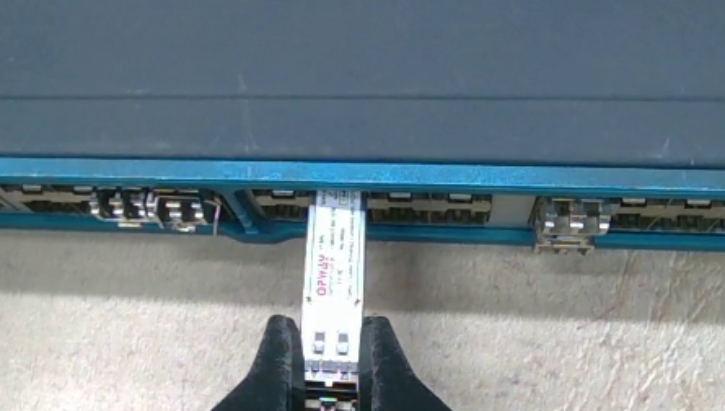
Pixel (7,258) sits 20.2 cm from the camera.
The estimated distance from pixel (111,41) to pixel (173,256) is 6.0 cm.
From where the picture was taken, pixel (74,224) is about 19.9 cm away.
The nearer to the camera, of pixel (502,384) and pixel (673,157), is pixel (673,157).
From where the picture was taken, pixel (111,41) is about 17.6 cm away.
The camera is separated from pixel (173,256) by 19.8 cm.
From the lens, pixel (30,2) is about 18.3 cm away.
